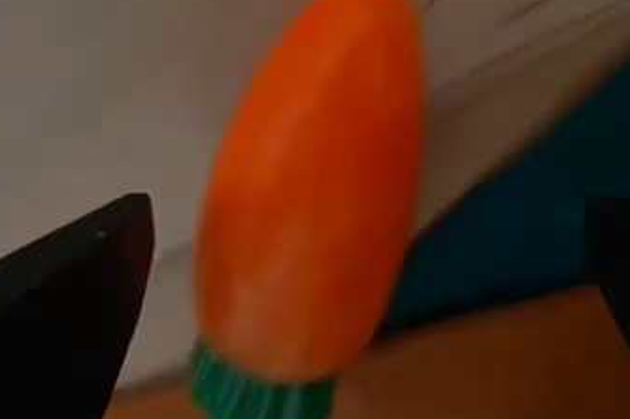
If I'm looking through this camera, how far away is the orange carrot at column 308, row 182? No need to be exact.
94 mm.
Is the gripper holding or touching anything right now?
No, the jaws look open with a gap on both sides of the orange object.
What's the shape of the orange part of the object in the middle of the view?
rounded, tapering toward the top
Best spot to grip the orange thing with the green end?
across its wide middle
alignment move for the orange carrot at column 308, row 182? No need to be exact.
Left: 11 mm and up: 14 mm.
